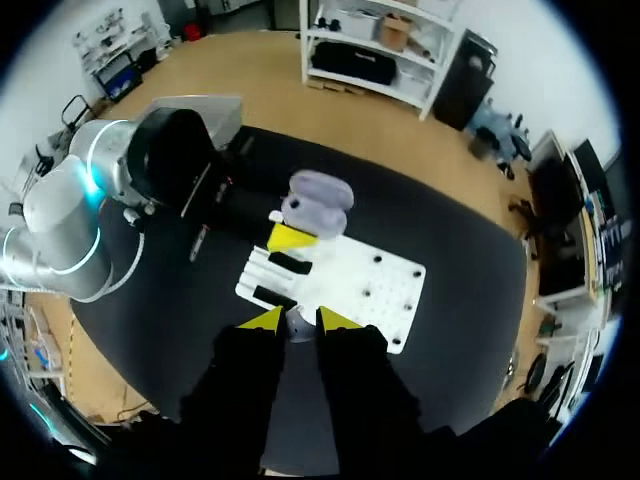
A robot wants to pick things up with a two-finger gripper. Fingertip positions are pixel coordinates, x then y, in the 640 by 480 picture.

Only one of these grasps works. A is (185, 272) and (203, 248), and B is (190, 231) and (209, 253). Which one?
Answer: B

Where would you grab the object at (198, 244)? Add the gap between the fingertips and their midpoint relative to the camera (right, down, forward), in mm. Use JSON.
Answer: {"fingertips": [[185, 251], [211, 239]], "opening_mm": 58, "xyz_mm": [-196, 23, 344]}

